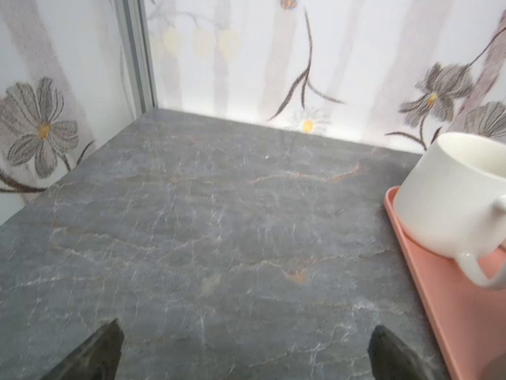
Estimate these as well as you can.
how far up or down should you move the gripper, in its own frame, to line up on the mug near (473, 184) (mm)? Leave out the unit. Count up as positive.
4
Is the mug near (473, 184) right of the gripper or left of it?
right
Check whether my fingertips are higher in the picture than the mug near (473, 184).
no
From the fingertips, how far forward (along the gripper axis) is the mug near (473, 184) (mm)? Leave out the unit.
116
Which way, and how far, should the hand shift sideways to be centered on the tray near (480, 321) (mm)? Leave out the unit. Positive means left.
-187
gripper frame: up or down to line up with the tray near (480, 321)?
down
